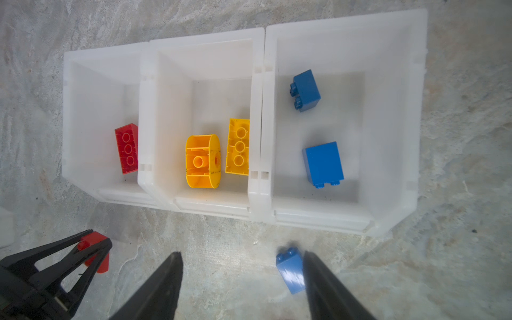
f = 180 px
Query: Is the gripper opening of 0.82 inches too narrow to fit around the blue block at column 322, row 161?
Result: yes
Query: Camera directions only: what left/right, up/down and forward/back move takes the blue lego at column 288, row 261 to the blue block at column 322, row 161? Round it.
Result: right: 1 inch, up: 4 inches and back: 1 inch
